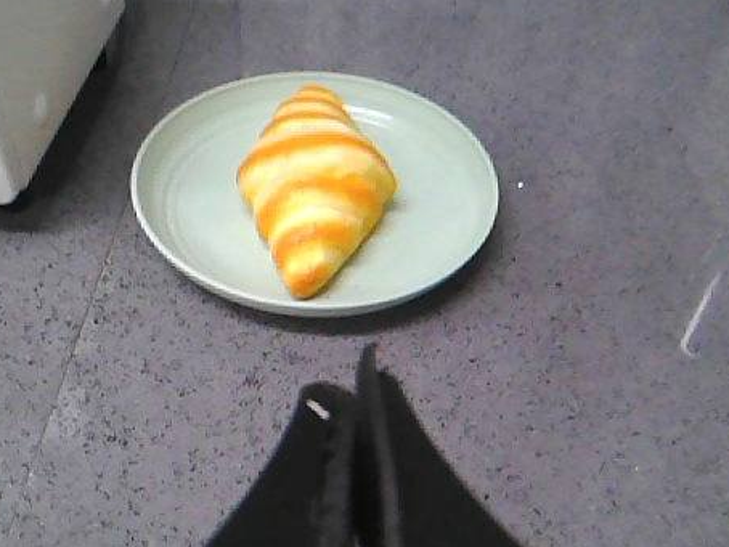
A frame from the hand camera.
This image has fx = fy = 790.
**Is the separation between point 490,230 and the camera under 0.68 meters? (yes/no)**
Yes.

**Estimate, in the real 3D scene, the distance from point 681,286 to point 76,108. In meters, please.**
Best guess: 0.373 meters.

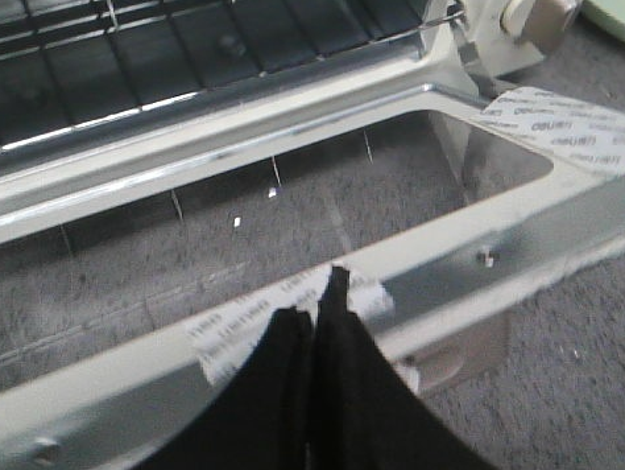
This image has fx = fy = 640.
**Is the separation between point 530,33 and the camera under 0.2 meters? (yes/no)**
No.

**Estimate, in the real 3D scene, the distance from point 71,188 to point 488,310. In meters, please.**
Best guess: 0.181 meters.

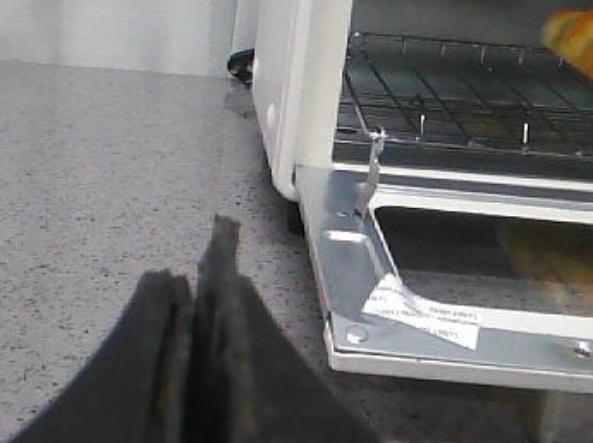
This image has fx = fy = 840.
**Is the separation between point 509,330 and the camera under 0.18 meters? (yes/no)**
No.

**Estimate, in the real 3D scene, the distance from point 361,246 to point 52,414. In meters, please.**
Best guess: 0.269 meters.

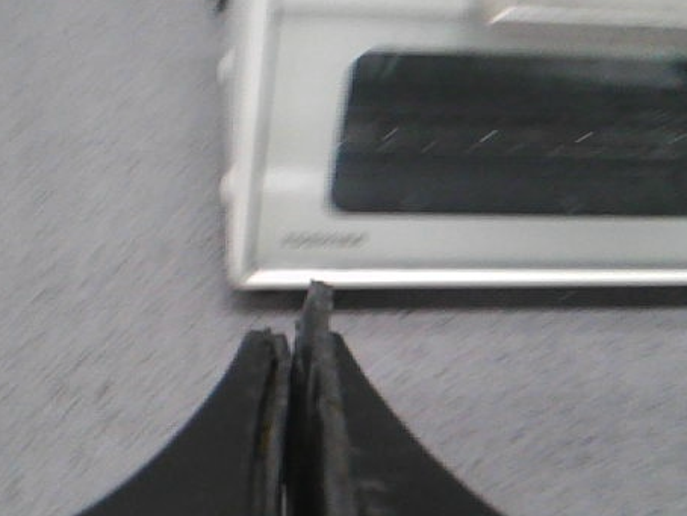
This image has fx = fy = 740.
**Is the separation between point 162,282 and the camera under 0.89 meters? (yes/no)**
Yes.

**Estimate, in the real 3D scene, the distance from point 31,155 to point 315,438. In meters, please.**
Best guess: 0.431 meters.

